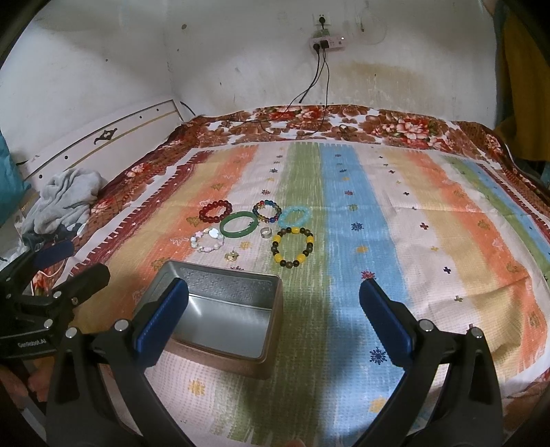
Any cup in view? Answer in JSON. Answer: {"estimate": false}
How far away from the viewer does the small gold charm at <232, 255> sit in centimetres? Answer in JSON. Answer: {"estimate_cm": 33.3}
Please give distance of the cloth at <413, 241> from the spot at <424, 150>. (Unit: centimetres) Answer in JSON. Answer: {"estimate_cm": 61.8}
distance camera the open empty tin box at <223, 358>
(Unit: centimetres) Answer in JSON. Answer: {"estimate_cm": 14.4}
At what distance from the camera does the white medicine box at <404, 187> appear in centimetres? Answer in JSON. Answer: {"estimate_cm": null}
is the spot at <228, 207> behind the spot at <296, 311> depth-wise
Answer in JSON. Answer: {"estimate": true}
